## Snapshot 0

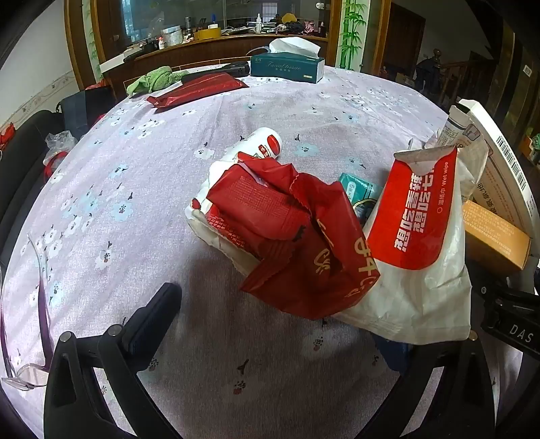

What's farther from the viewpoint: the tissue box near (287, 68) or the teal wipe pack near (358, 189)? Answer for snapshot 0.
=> the tissue box
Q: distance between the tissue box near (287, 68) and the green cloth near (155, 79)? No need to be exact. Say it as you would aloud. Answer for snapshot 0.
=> twenty-nine centimetres
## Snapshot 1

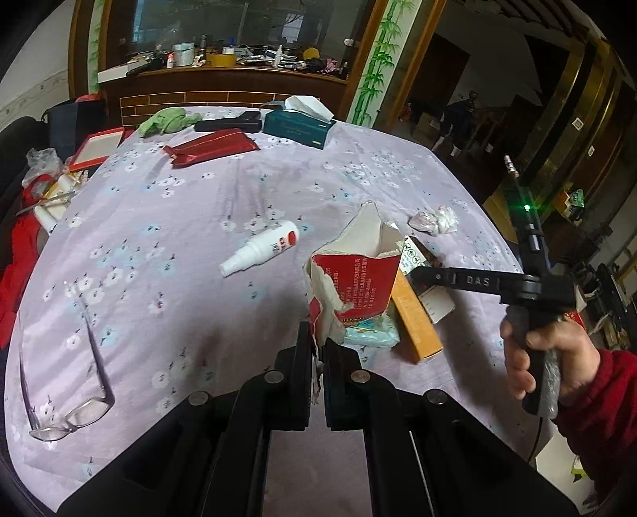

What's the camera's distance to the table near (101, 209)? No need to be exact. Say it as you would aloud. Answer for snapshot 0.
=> fifteen centimetres
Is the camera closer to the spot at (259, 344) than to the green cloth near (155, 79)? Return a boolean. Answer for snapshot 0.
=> true
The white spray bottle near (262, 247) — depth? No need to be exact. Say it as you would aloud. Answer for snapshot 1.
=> twenty-six centimetres
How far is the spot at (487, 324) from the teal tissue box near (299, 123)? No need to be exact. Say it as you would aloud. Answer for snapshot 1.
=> fifty-one centimetres
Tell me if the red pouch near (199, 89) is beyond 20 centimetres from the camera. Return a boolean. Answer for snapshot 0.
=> true
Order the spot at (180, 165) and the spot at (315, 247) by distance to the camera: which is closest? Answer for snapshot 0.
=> the spot at (315, 247)
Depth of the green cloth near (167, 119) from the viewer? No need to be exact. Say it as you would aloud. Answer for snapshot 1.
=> thirty-nine centimetres
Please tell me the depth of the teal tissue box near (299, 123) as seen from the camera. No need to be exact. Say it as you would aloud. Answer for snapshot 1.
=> forty-six centimetres
